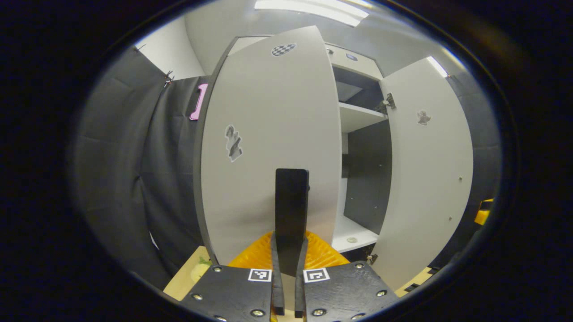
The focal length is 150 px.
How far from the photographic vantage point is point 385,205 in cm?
36.2

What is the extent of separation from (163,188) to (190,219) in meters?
0.272

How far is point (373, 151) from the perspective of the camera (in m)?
0.439

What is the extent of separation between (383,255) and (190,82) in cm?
143.5

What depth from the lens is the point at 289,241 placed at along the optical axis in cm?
11.7

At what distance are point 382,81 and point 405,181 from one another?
0.368m

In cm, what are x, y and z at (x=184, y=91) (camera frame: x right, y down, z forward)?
(-67.3, -55.0, 67.0)

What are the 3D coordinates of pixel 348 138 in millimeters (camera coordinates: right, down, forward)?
(287, -127, 584)

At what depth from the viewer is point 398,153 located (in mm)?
313

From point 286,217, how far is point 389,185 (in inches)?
15.77

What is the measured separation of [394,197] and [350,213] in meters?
0.277

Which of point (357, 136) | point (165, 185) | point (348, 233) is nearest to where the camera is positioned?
point (348, 233)

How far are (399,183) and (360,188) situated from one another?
214 millimetres

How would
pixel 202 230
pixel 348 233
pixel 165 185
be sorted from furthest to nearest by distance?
pixel 165 185 > pixel 348 233 > pixel 202 230

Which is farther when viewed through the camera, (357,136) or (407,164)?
(357,136)

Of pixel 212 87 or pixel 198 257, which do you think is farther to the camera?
pixel 198 257

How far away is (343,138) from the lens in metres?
0.582

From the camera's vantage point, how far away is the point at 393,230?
11.40 inches

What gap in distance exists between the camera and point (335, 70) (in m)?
0.340

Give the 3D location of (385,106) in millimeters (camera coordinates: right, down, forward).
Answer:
(323, -206, 340)

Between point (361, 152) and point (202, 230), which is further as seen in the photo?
point (361, 152)

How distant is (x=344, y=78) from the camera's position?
0.380 meters

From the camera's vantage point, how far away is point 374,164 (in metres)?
0.433
